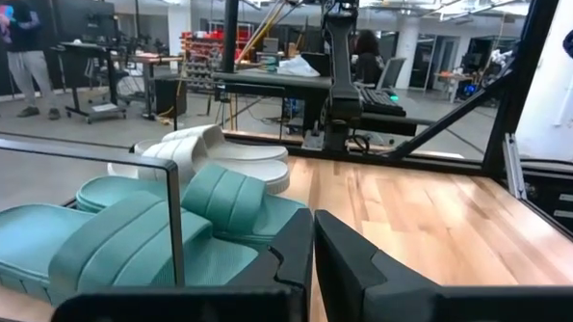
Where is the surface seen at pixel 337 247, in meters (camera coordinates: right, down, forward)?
(0.012, 0.021, 0.075)

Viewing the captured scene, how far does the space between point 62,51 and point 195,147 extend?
14.448 feet

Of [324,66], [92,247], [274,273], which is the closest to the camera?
[274,273]

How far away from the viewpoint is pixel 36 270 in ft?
0.789

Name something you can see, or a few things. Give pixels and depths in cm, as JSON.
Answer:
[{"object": "pale grey-white slides", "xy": [215, 156], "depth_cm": 57.8}, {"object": "teal-green slides", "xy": [118, 236], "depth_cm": 25.4}]

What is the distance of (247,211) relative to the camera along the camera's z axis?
1.138ft

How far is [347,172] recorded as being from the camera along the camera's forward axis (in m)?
0.755

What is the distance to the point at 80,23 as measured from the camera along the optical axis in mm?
3913

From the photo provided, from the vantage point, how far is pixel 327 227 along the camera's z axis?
89 mm

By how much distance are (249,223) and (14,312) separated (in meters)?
0.209

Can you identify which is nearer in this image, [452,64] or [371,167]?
[371,167]

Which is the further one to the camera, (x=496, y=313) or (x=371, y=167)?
(x=371, y=167)

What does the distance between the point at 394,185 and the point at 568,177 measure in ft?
1.531

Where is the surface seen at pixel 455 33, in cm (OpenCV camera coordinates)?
(218.0, -164.8, 404.4)

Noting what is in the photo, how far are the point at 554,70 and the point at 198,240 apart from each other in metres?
4.092

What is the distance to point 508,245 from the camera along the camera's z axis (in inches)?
20.10

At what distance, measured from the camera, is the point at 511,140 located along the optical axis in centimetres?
75.0

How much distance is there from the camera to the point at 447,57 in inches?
163.88
